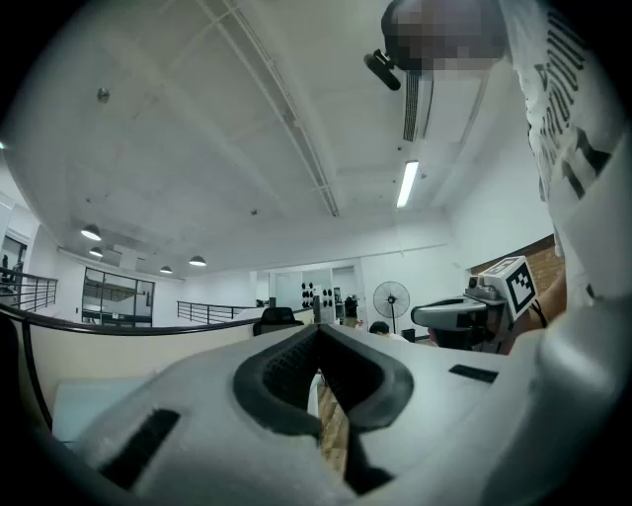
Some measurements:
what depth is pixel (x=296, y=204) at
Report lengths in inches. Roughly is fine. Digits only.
151

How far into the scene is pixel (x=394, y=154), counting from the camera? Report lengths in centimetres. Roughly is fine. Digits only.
220

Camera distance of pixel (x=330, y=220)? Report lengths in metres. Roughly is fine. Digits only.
4.08

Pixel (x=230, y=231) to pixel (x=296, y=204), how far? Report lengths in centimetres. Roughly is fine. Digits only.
269

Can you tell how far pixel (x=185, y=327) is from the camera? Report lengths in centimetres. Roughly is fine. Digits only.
79

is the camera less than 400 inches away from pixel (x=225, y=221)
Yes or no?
yes

